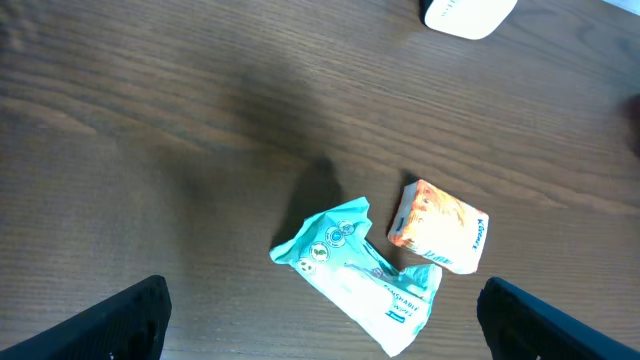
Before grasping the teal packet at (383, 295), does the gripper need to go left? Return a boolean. false
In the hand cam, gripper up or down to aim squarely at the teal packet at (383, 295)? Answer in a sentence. To point right at the teal packet at (383, 295), the image-frame shift for the gripper is down.
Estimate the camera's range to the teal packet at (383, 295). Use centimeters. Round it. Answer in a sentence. Looking through the camera, the teal packet at (383, 295) is about 21 centimetres away.
